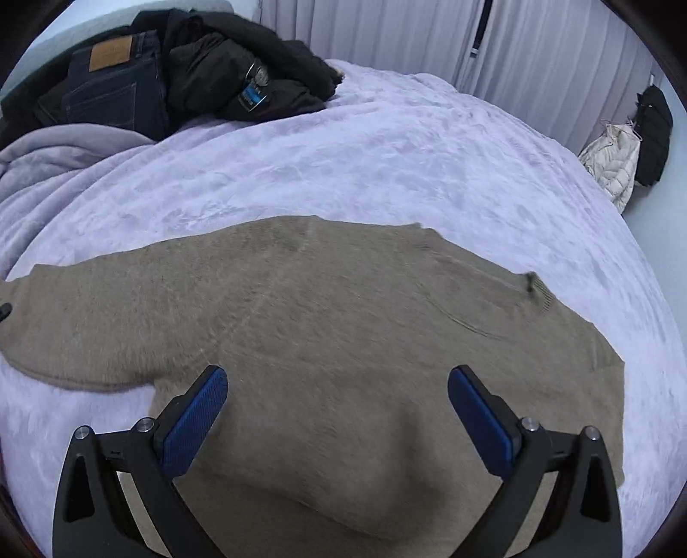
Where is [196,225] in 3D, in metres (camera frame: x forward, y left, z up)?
(0.222, 0.134, 0.064)

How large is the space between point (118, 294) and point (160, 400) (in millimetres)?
98

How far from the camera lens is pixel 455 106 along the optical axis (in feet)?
1.960

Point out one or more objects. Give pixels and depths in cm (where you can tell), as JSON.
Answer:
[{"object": "black bag", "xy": [653, 133]}, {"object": "pale lilac fleece blanket", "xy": [387, 163], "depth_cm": 30.0}, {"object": "white puffer jacket", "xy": [612, 163]}, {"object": "olive-brown knit sweater", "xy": [326, 326], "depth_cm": 16.5}, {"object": "black jacket", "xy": [241, 73]}]

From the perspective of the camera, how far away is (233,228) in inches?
8.25

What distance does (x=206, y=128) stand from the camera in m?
0.356

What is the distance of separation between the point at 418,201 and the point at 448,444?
233 millimetres

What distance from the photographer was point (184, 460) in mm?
62

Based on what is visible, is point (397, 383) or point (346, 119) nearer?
point (397, 383)

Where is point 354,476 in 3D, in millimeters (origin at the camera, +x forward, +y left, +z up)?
(120, -10, -101)

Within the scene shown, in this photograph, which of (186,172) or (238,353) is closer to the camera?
(238,353)

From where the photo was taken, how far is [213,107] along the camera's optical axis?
1.116 feet

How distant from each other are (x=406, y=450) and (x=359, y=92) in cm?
75.5

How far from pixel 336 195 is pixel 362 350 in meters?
0.166

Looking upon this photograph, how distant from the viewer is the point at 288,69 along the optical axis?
0.337 m

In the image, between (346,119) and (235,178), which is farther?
(346,119)

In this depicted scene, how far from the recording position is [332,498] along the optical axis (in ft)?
0.368

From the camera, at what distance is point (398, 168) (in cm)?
29.7
